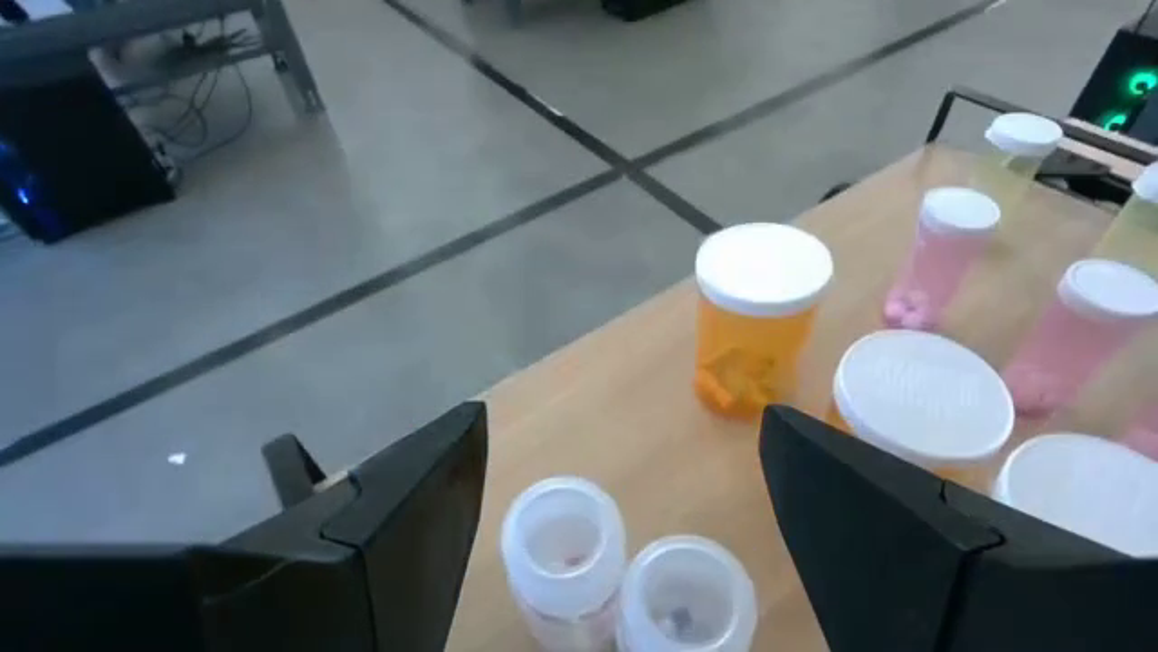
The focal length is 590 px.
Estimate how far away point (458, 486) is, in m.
0.086
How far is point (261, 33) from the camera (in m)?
2.392
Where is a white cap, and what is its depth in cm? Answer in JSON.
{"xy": [762, 261], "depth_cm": 19.9}
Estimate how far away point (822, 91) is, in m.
2.352
